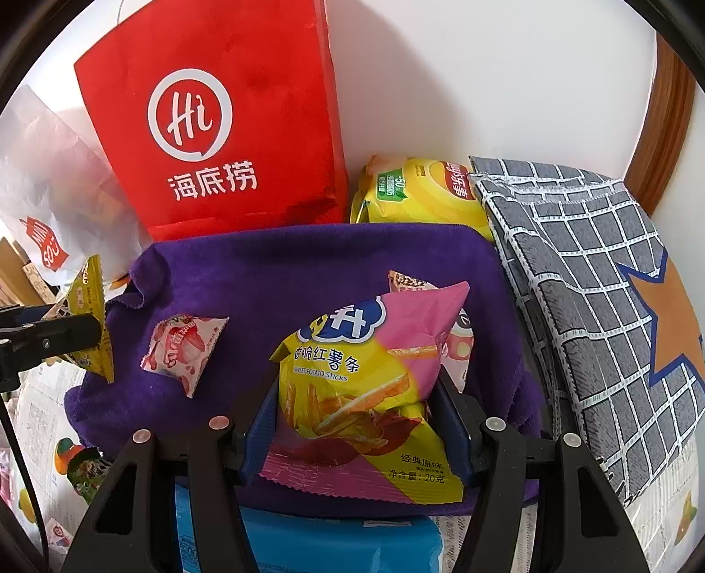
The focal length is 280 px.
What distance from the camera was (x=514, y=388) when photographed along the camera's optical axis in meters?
0.127

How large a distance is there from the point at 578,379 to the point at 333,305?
18.0 cm

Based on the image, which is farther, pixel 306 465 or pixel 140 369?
pixel 140 369

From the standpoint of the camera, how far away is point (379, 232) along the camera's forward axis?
0.230m

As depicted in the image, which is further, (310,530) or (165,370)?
(165,370)

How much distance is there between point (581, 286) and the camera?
0.177m

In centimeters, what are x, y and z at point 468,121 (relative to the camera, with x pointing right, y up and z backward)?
(13.1, 19.2, -25.8)

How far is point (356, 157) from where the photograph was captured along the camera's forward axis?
303mm

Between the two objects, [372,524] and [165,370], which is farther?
[165,370]

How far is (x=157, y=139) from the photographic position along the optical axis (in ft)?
0.554

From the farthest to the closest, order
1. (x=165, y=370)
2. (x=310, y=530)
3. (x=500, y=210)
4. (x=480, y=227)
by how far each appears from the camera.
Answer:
(x=480, y=227)
(x=500, y=210)
(x=165, y=370)
(x=310, y=530)

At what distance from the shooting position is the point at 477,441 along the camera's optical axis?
0.064m

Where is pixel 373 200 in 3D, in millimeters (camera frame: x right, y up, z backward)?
(19, 78, -243)

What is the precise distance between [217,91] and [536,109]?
1.102 ft

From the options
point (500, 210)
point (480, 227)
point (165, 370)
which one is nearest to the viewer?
point (165, 370)

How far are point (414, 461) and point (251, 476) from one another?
5.3 cm

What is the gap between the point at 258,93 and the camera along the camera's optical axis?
150 mm

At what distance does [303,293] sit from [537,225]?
8.80 inches

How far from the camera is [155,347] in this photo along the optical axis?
17.8cm

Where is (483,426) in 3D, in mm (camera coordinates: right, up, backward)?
(39, -42, -69)

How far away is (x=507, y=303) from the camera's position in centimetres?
16.7

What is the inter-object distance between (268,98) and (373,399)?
19.1cm

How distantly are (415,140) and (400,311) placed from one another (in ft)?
0.850
